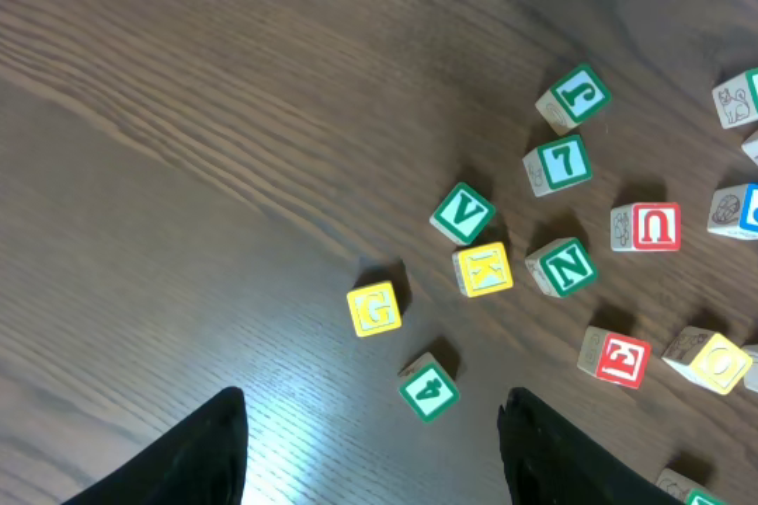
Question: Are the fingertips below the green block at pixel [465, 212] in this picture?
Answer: yes

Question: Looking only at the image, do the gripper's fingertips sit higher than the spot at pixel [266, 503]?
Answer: yes

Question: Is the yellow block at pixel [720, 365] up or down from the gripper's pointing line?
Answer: down

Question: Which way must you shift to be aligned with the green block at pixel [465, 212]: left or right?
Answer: right

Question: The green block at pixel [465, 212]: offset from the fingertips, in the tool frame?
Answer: 0.062 meters to the right, 0.034 meters down, 0.205 meters forward

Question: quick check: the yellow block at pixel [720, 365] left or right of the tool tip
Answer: right

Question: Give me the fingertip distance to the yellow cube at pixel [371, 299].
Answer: roughly 0.200 meters

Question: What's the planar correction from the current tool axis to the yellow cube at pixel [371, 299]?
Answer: 0.002 meters to the right, 0.085 meters down

